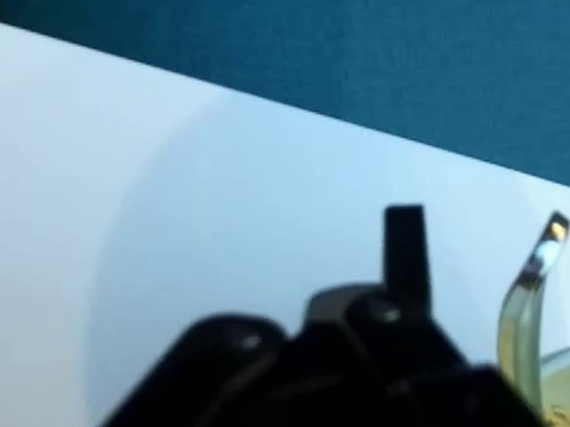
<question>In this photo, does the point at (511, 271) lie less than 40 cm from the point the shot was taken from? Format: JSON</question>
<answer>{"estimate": true}</answer>
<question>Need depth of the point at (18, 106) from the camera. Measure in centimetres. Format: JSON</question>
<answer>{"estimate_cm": 22.2}</answer>
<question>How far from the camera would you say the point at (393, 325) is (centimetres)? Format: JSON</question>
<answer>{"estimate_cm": 12.1}</answer>
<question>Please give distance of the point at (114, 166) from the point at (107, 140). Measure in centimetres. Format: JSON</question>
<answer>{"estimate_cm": 0.7}</answer>
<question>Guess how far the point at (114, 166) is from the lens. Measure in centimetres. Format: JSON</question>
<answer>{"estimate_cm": 23.1}</answer>
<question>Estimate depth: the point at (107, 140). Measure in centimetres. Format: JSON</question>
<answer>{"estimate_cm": 23.1}</answer>
